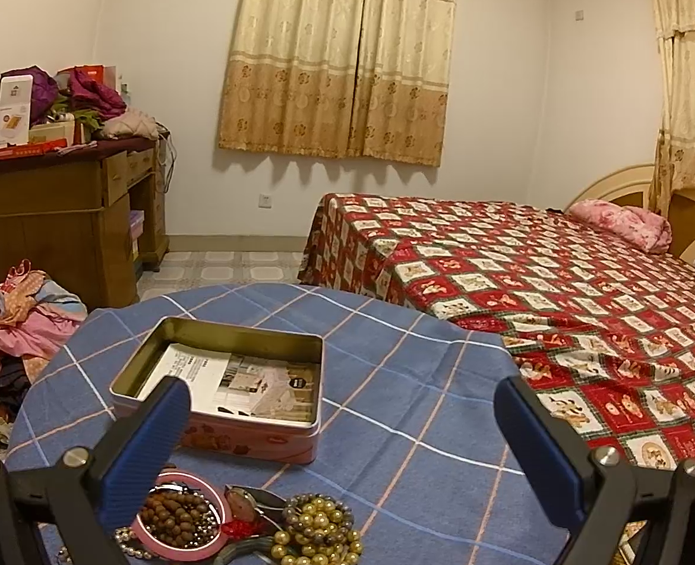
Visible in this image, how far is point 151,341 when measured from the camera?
373 mm

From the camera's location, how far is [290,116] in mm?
2094

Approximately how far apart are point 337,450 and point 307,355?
0.452ft

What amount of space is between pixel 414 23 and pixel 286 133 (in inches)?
47.15

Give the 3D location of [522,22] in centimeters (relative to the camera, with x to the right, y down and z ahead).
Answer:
(146.8, -213.1, 218.5)

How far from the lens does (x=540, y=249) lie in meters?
1.125

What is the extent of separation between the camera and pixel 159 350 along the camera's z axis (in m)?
0.396

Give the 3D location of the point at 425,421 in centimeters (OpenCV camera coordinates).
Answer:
(8.5, 15.1, 37.1)

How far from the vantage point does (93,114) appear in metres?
1.161

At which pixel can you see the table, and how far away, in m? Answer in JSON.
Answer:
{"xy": [408, 346], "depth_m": 0.502}

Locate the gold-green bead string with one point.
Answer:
(322, 541)

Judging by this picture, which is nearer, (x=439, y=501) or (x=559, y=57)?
(x=439, y=501)

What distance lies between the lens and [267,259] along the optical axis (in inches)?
93.20

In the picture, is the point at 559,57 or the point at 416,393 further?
the point at 559,57

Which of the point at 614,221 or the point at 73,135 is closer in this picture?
the point at 73,135

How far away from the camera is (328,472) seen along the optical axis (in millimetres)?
298

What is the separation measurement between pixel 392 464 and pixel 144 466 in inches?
11.26

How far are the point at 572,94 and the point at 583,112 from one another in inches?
8.19

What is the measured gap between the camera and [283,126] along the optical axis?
6.924 ft
